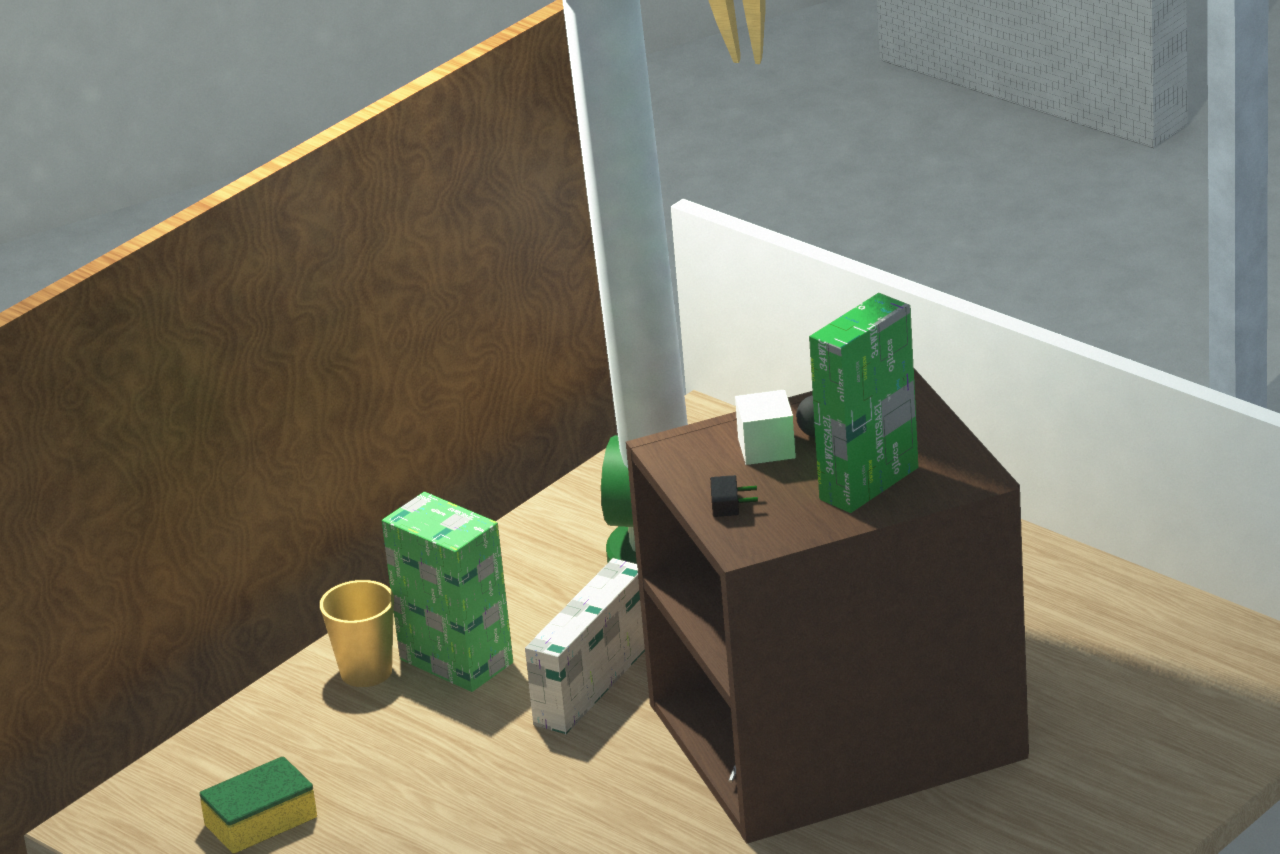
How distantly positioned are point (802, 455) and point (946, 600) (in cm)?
19.1

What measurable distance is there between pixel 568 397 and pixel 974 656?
798 millimetres

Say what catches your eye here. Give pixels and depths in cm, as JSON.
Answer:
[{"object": "plug", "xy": [728, 495], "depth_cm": 381.4}, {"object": "sponge", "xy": [258, 804], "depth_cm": 395.0}]

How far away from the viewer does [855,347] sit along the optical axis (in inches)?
147.03

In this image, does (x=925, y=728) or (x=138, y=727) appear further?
(x=138, y=727)

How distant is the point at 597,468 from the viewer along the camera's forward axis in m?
4.48

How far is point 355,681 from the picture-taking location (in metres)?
4.16

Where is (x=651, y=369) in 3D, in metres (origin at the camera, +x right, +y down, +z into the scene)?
(0.011, -0.056, 4.121)

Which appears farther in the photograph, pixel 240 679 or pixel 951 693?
pixel 240 679

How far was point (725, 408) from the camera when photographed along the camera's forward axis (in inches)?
179.49

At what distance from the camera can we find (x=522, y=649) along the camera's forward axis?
4.20m

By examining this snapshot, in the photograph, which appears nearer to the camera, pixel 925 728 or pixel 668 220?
pixel 925 728

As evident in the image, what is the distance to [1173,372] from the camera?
20.140ft

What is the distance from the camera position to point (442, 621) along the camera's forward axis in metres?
4.12

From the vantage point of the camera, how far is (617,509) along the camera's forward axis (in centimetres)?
422.3

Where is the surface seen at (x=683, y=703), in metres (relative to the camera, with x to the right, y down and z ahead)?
(0.042, 0.268, 4.081)

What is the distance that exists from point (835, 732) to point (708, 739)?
18.6 centimetres

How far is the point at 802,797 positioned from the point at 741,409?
0.36 m
